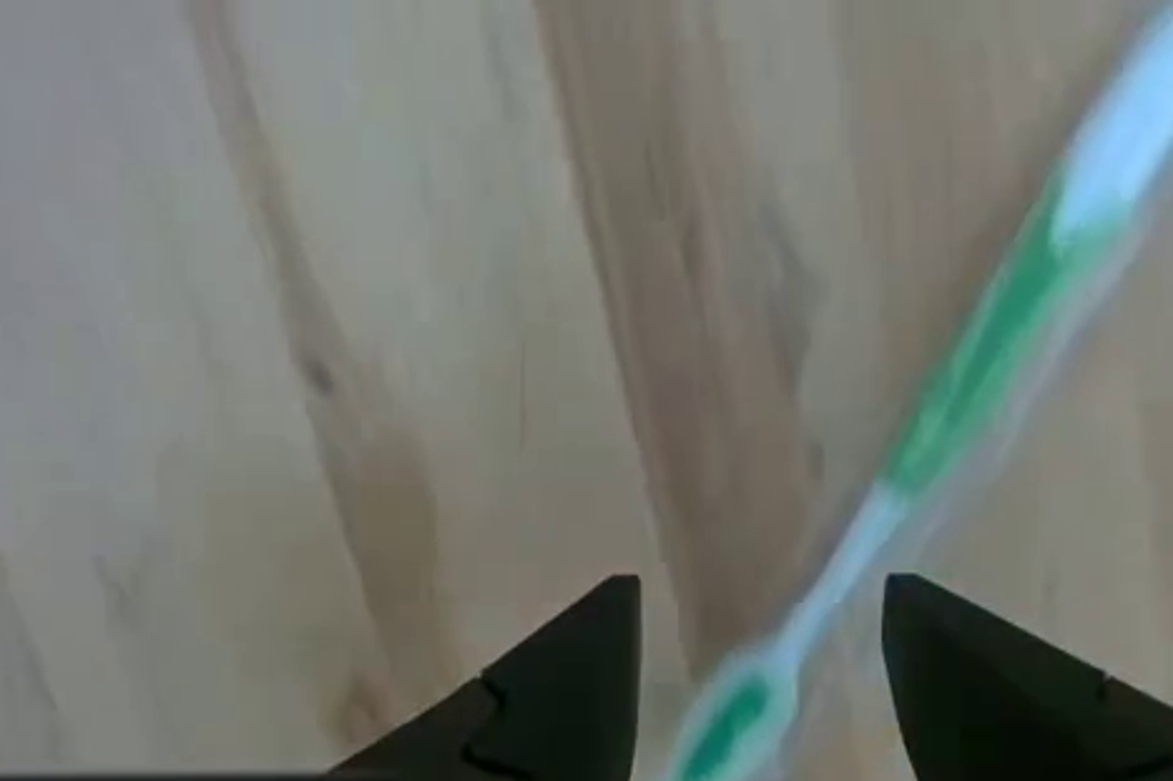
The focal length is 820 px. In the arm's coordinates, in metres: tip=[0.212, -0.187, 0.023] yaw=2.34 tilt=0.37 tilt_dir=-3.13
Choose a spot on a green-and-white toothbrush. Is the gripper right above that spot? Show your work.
Green-and-white toothbrush: at (955, 400)
Going straight down, the gripper lands at: (707, 564)
Offset right in the image ≈ 0.041 m
Offset up in the image ≈ 0.027 m
Image right, in the arm's axes = (cos(yaw), sin(yaw)) = (cos(2.34), sin(2.34)) = (-0.696, 0.718)
Image up, in the arm's axes = (-sin(yaw), cos(yaw)) = (-0.718, -0.696)
Move = offset right · image right + offset up · image up = 0.041 · (-0.696, 0.718) + 0.027 · (-0.718, -0.696) = (-0.048, 0.011) m
Goal = tip + move = (0.212, -0.187) + (-0.048, 0.011) = (0.164, -0.176) m
Distance to move = √((-0.048)² + 0.011²) = 0.049 m
Lined up (within 0.02 m)? 0.049 ≥ 0.02, so no
